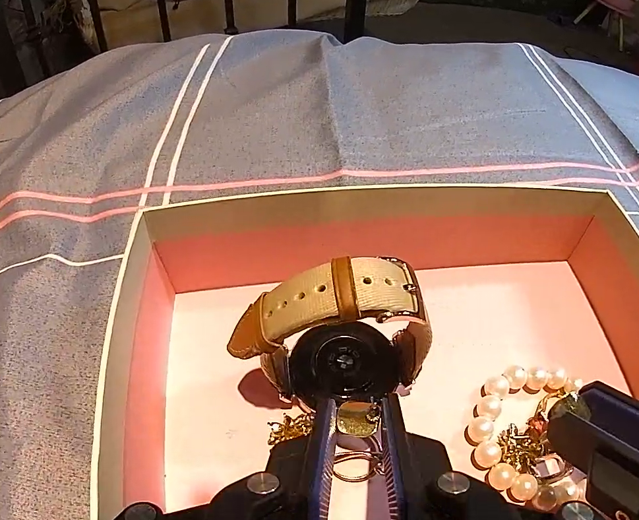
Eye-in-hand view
Locate a beige-strap watch with one point. Return JSON.
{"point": [342, 313]}
distance camera pixel <140, 71>
In mm, please. Return JSON.
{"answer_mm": 280}
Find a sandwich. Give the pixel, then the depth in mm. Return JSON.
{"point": null, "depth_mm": null}
Could you estimate how far pixel <552, 487> is from the camera? In mm, please. Return JSON.
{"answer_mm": 108}
